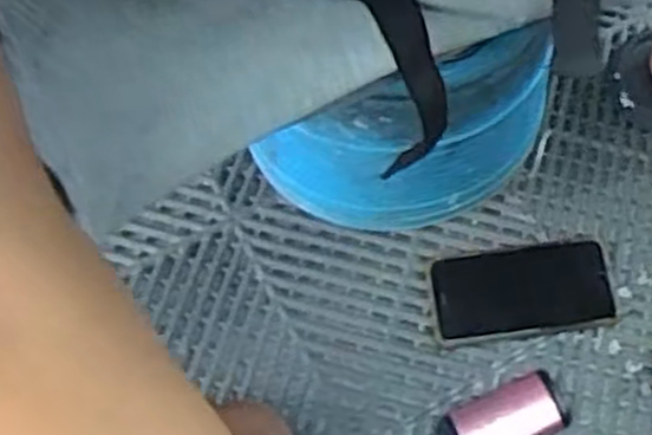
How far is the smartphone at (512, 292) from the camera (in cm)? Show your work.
Edges: (433, 302), (609, 278)
True span across the view: about 13.3 cm
Span in pixels = sqrt((609 - 433)^2 + (302 - 278)^2) = 178 px
Focal length: about 920 px
Distance from the camera = focal length * true span / span in pixels = 920 * 13.3 / 178 = 68.7 cm
